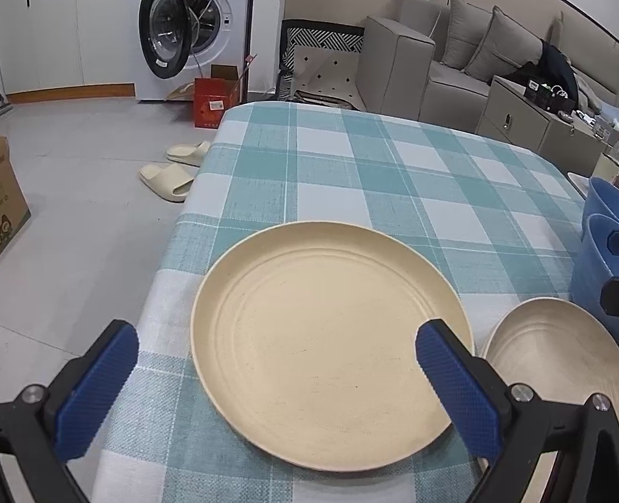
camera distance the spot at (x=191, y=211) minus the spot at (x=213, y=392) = 14 cm
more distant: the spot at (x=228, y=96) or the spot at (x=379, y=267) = the spot at (x=228, y=96)
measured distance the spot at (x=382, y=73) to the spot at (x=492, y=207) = 127 cm
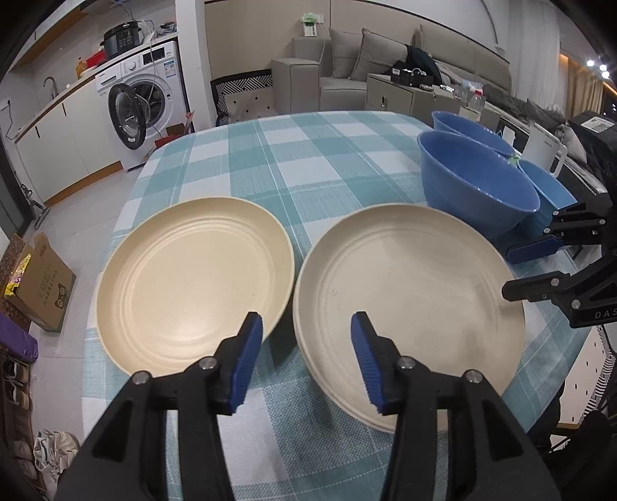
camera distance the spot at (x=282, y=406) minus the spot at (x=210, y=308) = -5 cm
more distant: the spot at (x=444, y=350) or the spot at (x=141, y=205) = the spot at (x=141, y=205)
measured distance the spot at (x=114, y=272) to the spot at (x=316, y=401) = 23 cm
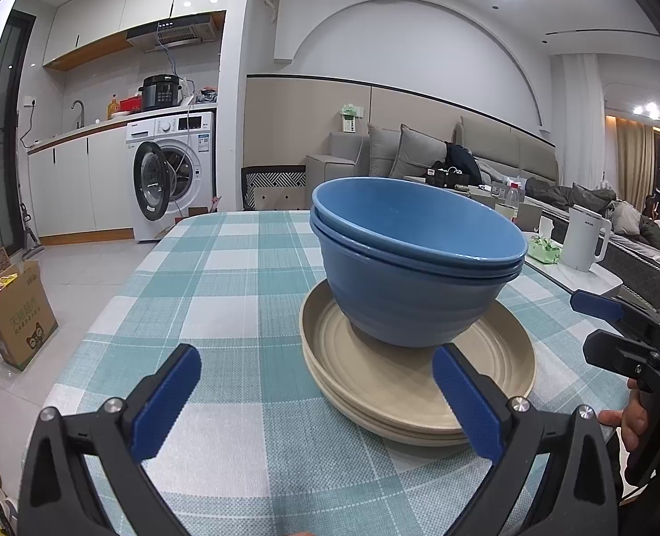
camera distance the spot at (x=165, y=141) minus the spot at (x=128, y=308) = 110 cm
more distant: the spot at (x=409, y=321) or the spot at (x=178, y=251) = the spot at (x=178, y=251)
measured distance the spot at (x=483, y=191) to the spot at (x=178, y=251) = 137 cm
